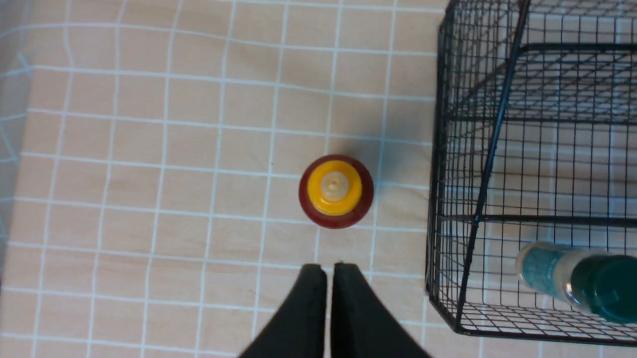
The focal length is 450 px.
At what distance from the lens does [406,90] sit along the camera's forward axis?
39.8cm

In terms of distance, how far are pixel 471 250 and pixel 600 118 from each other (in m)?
0.229

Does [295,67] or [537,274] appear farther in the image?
[295,67]

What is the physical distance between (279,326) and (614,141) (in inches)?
15.81

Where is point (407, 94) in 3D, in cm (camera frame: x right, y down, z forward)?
(7.7, -8.0, 39.8)

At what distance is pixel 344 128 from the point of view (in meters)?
0.398

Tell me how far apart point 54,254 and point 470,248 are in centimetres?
35.5

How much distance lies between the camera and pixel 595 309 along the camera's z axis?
23.8 cm

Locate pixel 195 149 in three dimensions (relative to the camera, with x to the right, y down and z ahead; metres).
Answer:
(-0.113, -0.032, 0.404)

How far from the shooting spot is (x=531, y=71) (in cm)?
38.9

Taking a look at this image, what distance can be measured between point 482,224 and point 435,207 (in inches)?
1.67

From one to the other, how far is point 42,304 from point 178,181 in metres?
0.162

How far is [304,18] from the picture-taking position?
409 millimetres

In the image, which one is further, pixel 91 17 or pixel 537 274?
pixel 91 17

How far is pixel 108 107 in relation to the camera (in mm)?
412

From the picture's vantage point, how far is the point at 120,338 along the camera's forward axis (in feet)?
1.293

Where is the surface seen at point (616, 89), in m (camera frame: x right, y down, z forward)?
(0.255, -0.082, 0.388)

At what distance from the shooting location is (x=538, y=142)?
387 mm

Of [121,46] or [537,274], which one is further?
[121,46]

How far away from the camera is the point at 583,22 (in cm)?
39.5

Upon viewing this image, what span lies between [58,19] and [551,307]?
1.673 ft
